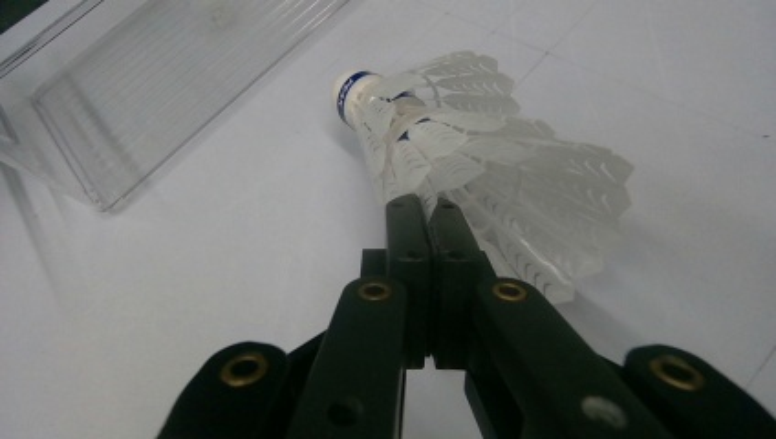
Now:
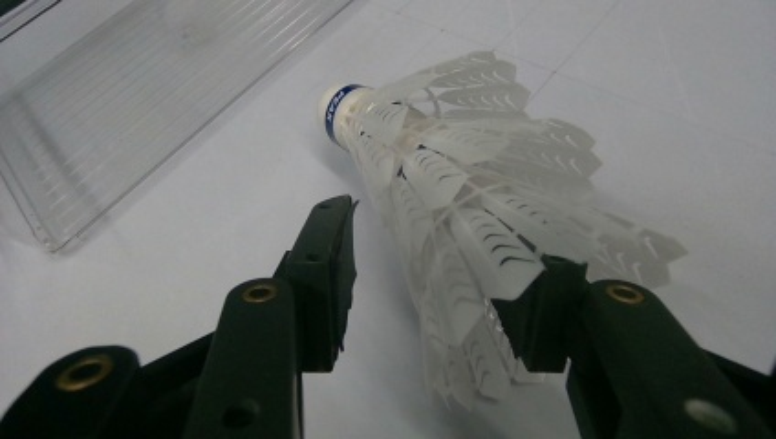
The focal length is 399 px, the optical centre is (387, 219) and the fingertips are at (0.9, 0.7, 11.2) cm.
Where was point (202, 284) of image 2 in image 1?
[231, 239]
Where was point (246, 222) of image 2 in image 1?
[268, 187]
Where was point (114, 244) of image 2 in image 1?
[155, 204]
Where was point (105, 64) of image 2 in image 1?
[142, 46]
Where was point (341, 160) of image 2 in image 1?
[350, 138]
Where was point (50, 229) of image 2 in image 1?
[100, 191]
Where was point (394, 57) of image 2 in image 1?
[403, 39]
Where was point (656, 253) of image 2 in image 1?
[610, 208]
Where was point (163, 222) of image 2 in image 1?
[197, 186]
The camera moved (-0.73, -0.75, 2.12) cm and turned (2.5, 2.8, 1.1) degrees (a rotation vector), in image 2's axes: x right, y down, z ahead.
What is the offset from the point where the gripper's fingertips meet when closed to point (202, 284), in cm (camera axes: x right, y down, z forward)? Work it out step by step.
Same point in image 1: (231, 239)
Lens distortion: small
Without the rotation = (231, 239) rotated by (-2.5, -2.8, -1.1) degrees = (208, 260)
Disparity in y = 260 - 284 = -24 px
Pixels from centre = 260 - 219 = 41 px
Depth = (focal length * move down - pixels from centre * move ahead) / disparity = (399 * (-0.75) - 41 * 2.12) / (-24) = (-299.25 - 86.92) / (-24) = -386.17 / (-24) = 16.1 cm
Right of the camera = (x - centre x) * depth / focal length = (202 - 387) * 16.1 / 399 = -7.5 cm
Down from the camera = (y - centre y) * depth / focal length = (284 - 219) * 16.1 / 399 = 2.6 cm
From the fingertips = (right, down, depth) - fingertips = (-7.5, 2.6, 16.1) - (0.9, 0.7, 11.2) = (-8.4, 1.9, 4.9) cm
Would the fingertips close on that exact spot? no
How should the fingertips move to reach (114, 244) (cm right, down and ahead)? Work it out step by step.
Same point in image 1: (155, 204)
Lens distortion: small
Without the rotation = (155, 204) rotated by (-2.5, -2.8, -1.1) degrees = (128, 226)
Disparity in y = 226 - 244 = -18 px
Pixels from centre = 226 - 219 = 7 px
Depth = (focal length * move down - pixels from centre * move ahead) / disparity = (399 * (-0.75) - 7 * 2.12) / (-18) = (-299.25 - 14.84) / (-18) = -314.09 / (-18) = 17.4 cm
Right of the camera = (x - centre x) * depth / focal length = (114 - 387) * 17.4 / 399 = -11.9 cm
Down from the camera = (y - centre y) * depth / focal length = (244 - 219) * 17.4 / 399 = 1.1 cm
From the fingertips = (right, down, depth) - fingertips = (-11.9, 1.1, 17.4) - (0.9, 0.7, 11.2) = (-12.8, 0.4, 6.2) cm
Would the fingertips close on that exact spot? no
